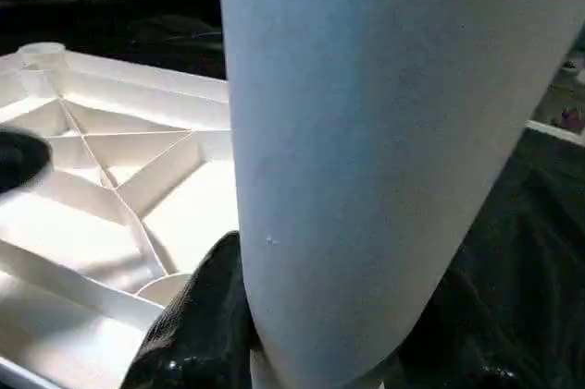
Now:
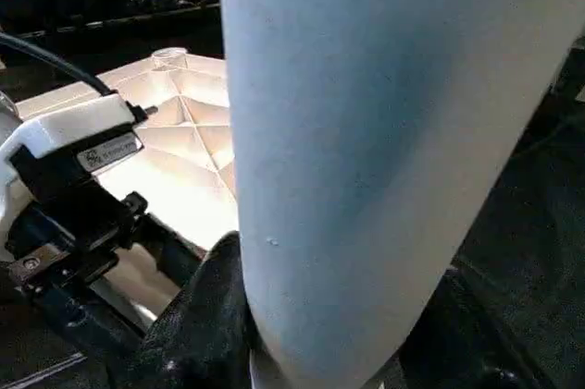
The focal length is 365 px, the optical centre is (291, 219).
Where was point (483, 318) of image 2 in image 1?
on the gripper
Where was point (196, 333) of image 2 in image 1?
on the gripper
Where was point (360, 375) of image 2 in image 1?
on the gripper
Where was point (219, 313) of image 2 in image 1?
on the gripper
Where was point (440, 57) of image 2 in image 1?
on the gripper
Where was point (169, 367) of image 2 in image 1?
on the gripper
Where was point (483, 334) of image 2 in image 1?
on the gripper
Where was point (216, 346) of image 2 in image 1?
on the gripper
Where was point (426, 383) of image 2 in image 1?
on the gripper
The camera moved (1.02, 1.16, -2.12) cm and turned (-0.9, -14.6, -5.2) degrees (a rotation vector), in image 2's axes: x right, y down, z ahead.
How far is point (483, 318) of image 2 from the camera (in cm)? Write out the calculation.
In image 1: it moves with the camera, so can't triangulate
Depth by eye ≈ 6.8 cm
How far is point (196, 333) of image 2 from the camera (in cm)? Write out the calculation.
In image 1: it moves with the camera, so can't triangulate
Depth by eye ≈ 6.3 cm
